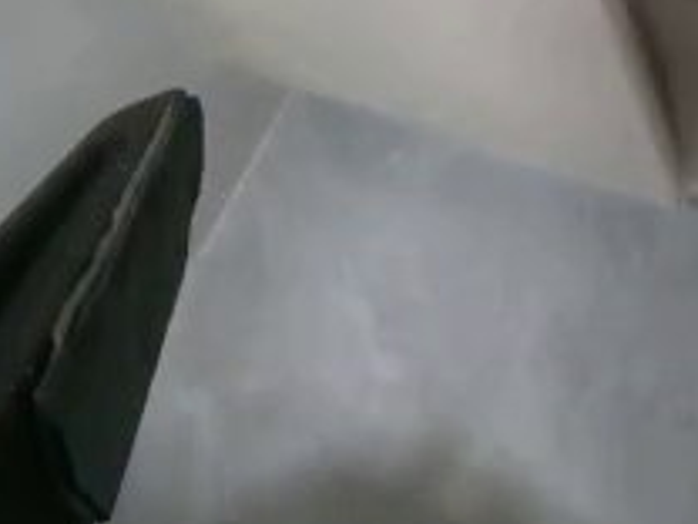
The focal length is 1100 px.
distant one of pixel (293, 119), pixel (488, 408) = pixel (293, 119)
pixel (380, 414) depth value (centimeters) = 92.1
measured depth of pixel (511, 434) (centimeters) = 86.2
